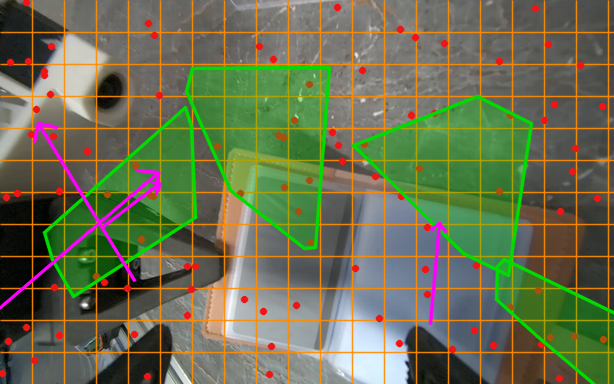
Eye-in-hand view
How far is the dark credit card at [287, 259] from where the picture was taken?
0.125 metres
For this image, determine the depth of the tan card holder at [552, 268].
0.102 metres
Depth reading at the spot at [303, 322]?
0.127 metres
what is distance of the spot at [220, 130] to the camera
0.196 metres
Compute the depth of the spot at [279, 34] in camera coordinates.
0.170 metres
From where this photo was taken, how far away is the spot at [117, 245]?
0.127 metres
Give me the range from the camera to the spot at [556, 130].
0.105 metres
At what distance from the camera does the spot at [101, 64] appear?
0.106 metres
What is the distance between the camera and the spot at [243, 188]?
0.131 metres
